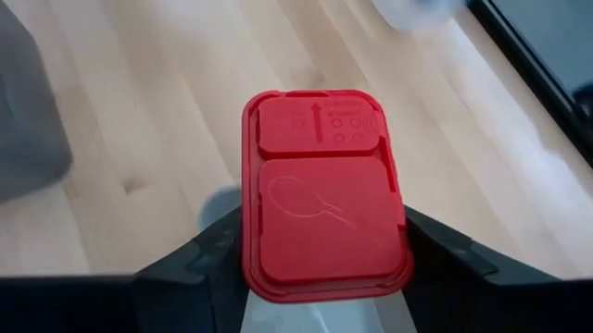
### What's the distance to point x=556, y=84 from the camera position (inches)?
14.3 inches.

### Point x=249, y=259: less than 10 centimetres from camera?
Yes.

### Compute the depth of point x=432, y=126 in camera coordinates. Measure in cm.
34.6 centimetres.

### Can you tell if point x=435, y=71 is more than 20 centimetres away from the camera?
Yes.

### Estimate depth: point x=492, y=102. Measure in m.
0.364 metres.

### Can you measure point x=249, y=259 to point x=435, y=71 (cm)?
37.0 centimetres.

